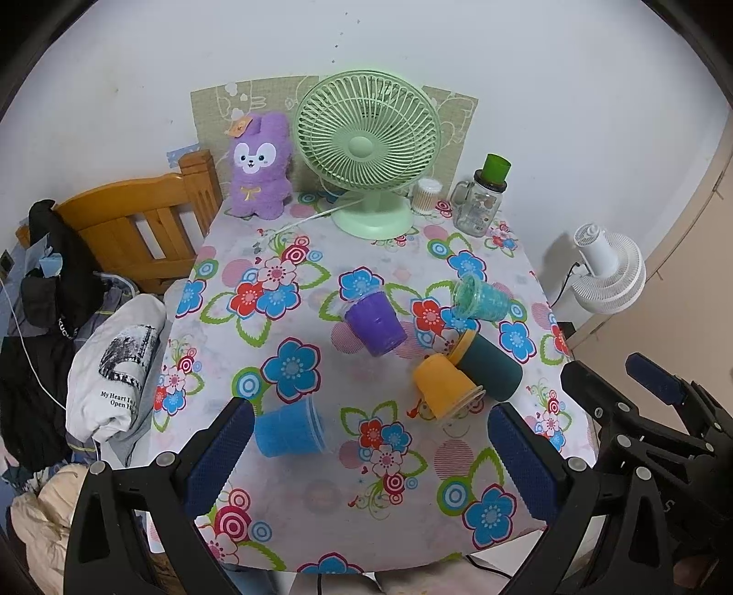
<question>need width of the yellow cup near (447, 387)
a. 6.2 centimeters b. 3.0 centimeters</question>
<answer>a</answer>
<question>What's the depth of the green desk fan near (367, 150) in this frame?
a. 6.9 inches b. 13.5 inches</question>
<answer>b</answer>
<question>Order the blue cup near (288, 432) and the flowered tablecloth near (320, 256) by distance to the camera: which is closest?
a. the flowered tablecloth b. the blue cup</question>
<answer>b</answer>
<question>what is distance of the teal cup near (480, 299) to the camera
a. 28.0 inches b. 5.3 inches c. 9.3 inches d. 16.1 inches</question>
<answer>d</answer>
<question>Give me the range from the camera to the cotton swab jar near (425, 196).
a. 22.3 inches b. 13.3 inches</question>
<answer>a</answer>
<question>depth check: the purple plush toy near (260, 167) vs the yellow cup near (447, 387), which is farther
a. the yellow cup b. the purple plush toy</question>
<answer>b</answer>
